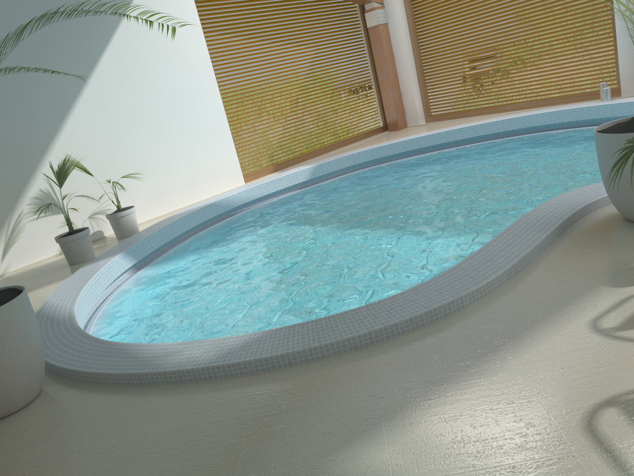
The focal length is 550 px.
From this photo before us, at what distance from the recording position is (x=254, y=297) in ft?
16.1

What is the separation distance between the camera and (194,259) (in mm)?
6668

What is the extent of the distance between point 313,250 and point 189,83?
441 cm

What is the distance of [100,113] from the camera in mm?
7876

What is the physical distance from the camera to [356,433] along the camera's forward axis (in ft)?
7.52

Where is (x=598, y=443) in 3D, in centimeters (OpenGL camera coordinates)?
(98, -71, -192)

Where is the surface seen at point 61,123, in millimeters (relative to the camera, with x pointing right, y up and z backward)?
(-3479, 1561, -7518)

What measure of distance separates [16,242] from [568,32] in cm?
929

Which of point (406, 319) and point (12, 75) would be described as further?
point (12, 75)

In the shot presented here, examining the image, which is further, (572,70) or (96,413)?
(572,70)

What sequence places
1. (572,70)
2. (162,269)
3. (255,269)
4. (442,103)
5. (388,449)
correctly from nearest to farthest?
(388,449)
(255,269)
(162,269)
(572,70)
(442,103)

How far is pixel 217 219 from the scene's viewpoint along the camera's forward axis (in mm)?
8414

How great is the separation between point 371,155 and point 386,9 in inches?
145

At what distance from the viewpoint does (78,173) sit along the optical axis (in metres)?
7.70

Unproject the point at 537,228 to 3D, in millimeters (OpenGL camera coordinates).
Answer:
(1546, 70, -3887)

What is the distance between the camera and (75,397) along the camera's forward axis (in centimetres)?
324

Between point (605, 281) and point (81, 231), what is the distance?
582 cm

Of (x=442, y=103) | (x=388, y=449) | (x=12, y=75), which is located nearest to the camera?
(x=388, y=449)

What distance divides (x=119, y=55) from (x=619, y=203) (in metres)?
6.95

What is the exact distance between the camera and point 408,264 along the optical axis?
188 inches

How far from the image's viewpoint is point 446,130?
31.7 ft

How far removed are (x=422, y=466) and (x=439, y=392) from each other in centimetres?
47

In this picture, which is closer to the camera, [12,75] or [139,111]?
[12,75]
